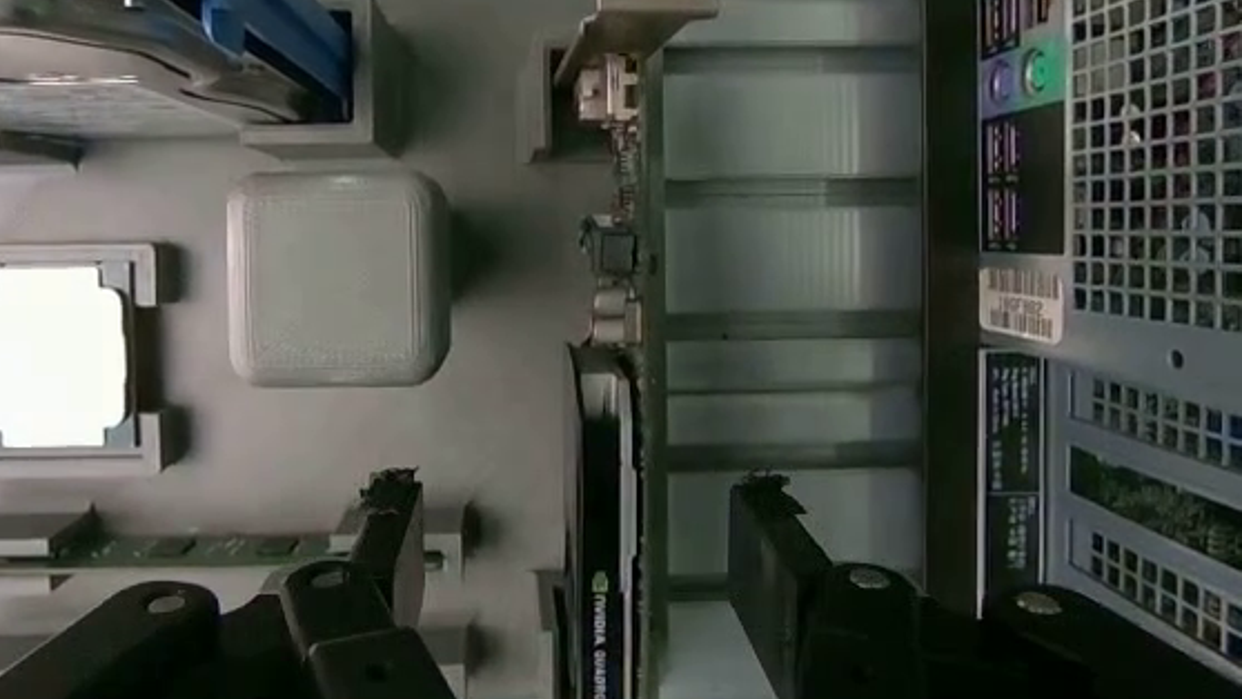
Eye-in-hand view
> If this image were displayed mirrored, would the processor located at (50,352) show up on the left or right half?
right
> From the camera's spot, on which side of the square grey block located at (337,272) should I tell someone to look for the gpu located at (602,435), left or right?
right
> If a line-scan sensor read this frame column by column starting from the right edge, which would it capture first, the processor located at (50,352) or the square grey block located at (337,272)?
the square grey block
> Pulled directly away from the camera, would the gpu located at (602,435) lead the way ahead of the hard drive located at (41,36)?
yes
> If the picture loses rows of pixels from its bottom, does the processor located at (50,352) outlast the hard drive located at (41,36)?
no
